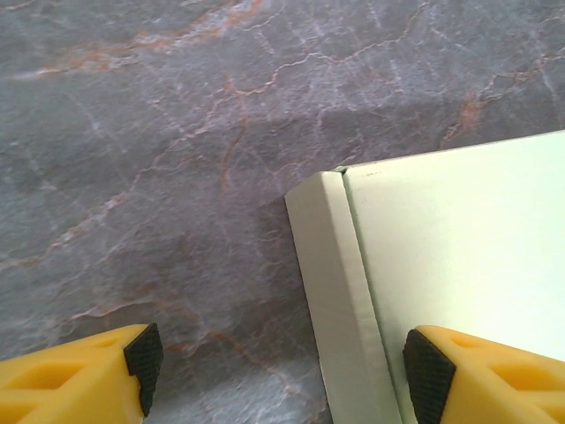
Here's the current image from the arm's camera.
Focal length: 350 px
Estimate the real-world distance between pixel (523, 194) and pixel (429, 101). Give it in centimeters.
It's about 6.6 cm.
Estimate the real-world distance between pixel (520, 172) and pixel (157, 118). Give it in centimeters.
It's about 12.6 cm.
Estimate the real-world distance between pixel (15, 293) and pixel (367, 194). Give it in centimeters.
It's about 10.8 cm.
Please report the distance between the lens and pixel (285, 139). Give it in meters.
It's roughly 0.136 m from the lens.
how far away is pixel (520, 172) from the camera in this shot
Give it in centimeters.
Looks like 11.6 cm.
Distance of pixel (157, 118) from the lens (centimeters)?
It's about 12.2 cm away.
